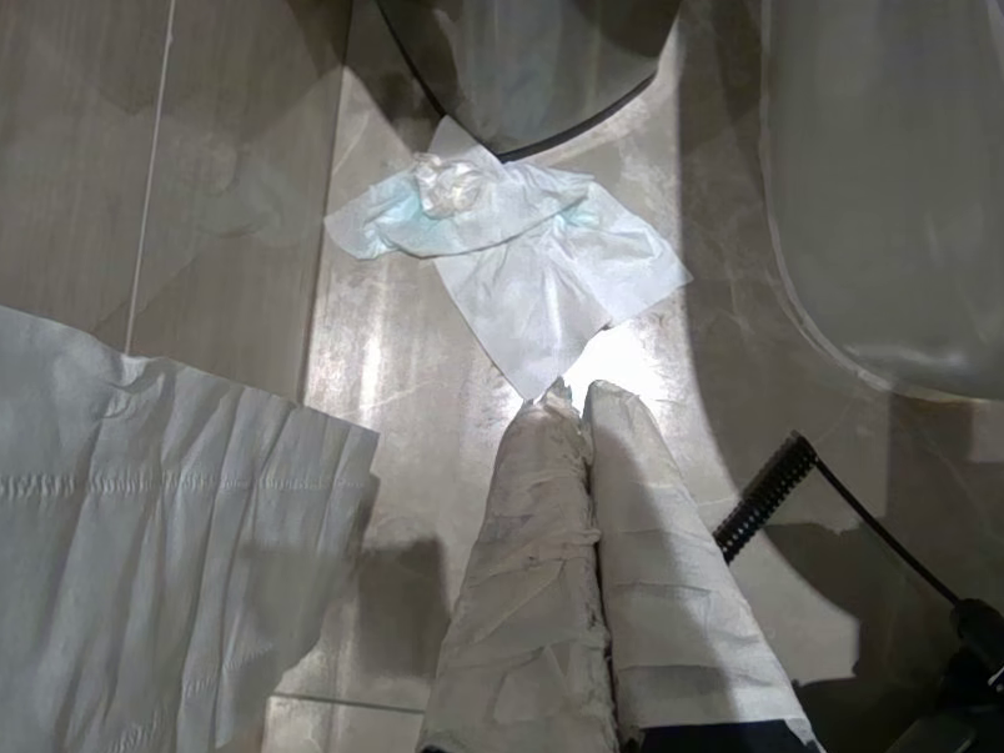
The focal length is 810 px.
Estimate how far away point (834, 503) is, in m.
0.625
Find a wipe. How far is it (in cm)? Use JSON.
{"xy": [557, 265], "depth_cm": 62.7}
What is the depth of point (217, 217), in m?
0.437
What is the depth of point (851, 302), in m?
0.577
